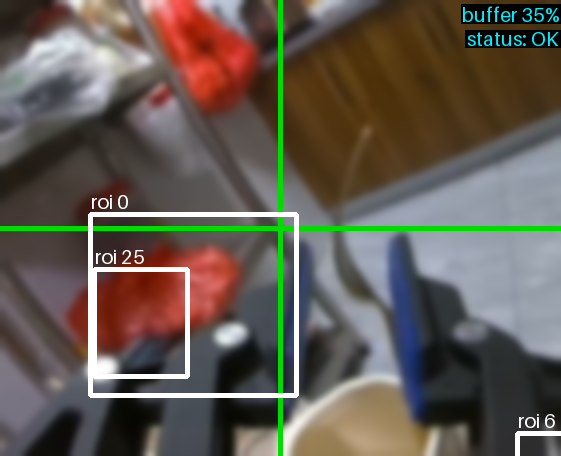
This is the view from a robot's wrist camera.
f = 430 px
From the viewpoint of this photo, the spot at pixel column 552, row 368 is 0.073 m away.
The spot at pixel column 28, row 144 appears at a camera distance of 0.570 m.
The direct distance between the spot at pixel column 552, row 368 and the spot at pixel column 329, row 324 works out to 1.091 m.
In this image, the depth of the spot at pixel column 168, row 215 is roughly 1.218 m.
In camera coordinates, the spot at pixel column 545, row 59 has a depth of 1.175 m.
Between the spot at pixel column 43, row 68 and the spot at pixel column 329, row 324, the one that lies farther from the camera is the spot at pixel column 329, row 324.
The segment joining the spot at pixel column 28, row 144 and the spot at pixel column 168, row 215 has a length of 0.657 m.
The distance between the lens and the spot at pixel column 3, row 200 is 0.833 m.
